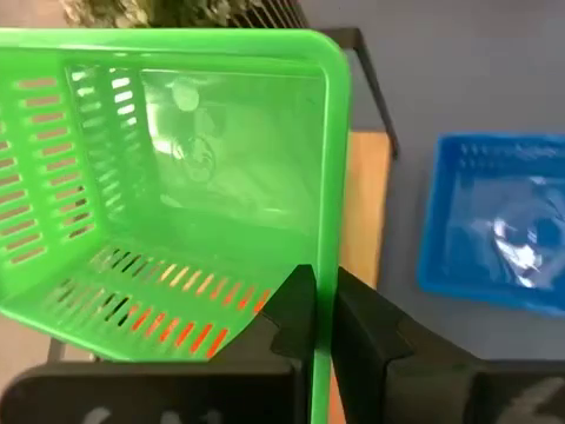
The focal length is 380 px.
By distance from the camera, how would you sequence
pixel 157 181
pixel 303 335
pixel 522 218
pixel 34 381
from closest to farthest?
1. pixel 34 381
2. pixel 303 335
3. pixel 157 181
4. pixel 522 218

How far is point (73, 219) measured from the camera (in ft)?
0.611

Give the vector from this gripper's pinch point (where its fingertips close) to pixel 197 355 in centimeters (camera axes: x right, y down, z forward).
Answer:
(-4.3, 3.4, 3.5)

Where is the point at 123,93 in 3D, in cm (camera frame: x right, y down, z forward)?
(-7.1, -5.3, 17.0)

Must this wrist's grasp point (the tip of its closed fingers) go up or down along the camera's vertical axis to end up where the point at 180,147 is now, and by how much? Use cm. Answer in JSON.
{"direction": "up", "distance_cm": 4.9}

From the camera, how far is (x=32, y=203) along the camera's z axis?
0.169 m

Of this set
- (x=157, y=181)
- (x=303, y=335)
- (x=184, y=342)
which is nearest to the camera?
(x=303, y=335)

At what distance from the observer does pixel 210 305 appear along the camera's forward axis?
0.537 feet

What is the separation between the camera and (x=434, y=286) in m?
0.288

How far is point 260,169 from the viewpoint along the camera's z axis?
15.9 centimetres

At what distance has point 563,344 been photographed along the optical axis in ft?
0.895

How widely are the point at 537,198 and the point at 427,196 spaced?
81mm

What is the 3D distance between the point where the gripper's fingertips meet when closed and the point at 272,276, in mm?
68

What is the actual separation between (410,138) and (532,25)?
0.133 metres

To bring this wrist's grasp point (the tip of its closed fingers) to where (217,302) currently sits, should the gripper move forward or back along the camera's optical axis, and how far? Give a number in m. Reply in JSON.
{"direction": "forward", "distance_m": 0.056}

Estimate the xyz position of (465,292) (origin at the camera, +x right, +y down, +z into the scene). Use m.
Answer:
(0.137, 0.061, 0.283)

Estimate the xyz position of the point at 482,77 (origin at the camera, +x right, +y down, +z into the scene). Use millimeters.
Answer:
(170, -115, 322)

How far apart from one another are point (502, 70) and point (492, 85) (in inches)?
0.58

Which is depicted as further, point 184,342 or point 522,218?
point 522,218

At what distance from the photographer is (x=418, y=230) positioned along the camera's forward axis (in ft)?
1.060

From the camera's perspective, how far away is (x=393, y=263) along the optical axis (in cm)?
32.6

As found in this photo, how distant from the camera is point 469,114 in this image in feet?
1.056

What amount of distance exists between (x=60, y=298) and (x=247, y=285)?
8.3 cm

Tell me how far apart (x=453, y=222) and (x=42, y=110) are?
0.291m

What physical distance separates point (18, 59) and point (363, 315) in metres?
0.166

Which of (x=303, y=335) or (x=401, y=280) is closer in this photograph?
(x=303, y=335)

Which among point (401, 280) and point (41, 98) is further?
point (401, 280)
